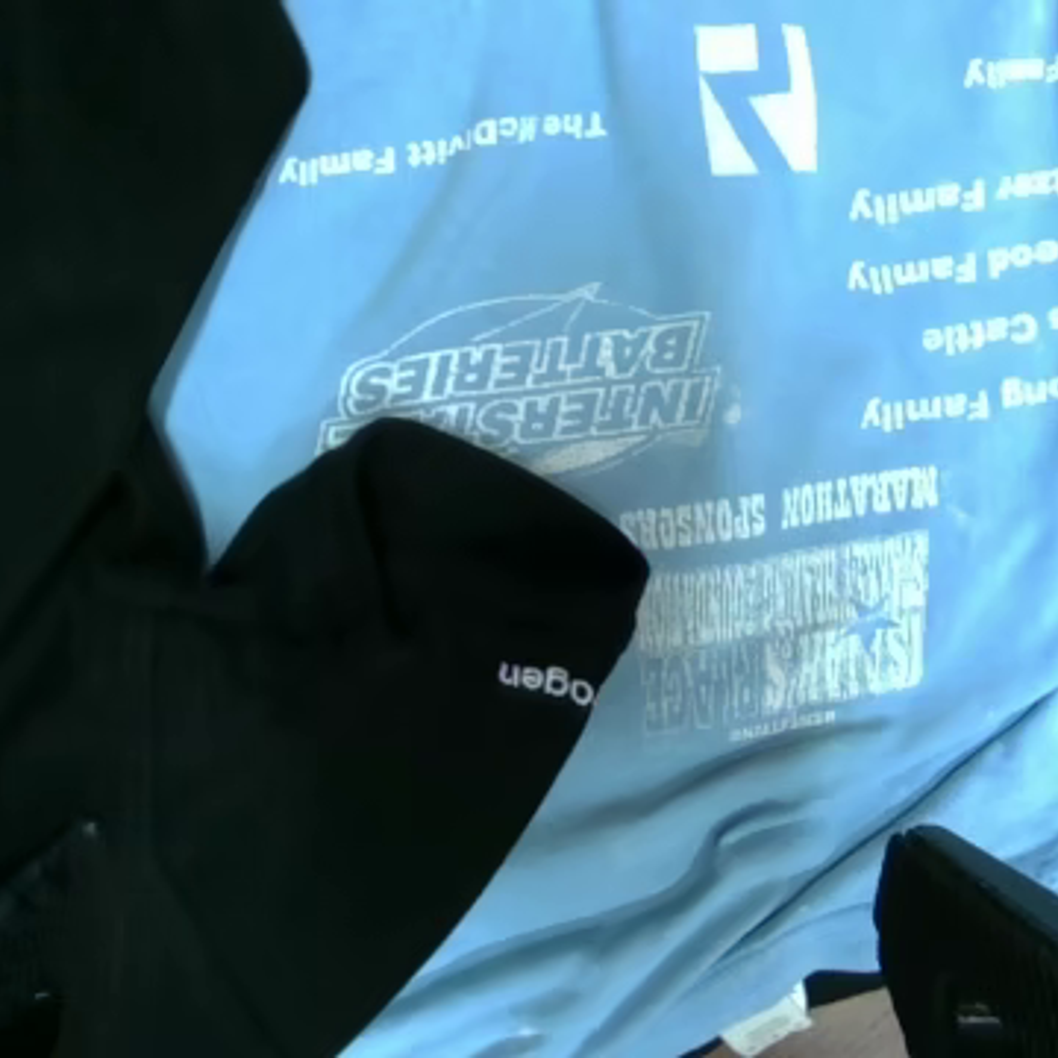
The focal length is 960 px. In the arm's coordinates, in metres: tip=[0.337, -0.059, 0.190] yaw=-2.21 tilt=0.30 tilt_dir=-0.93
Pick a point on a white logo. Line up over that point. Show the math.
White logo: at (756, 89)
Spot straight below the gripper: (445, 562)
Error right in the picture ~ 0.088 m
Error up in the picture ~ 0.133 m
Picture right, in the arm's axes = (cos(yaw), sin(yaw)) = (cos(-2.21), sin(-2.21)) = (-0.597, -0.803)
Picture up, in the arm's axes = (-sin(yaw), cos(yaw)) = (0.803, -0.597)
Move = error right * picture right + error up * picture up = 0.088 * (-0.597, -0.803) + 0.133 * (0.803, -0.597) = (0.054, -0.150) m
New position = tip + move = (0.337, -0.059) + (0.054, -0.150) = (0.391, -0.209) m
Length of the move = sqrt(0.054**2 + (-0.150)**2) = 0.159 m
Lined up before moving (within 0.02 m)? 0.159 >= 0.02, so no
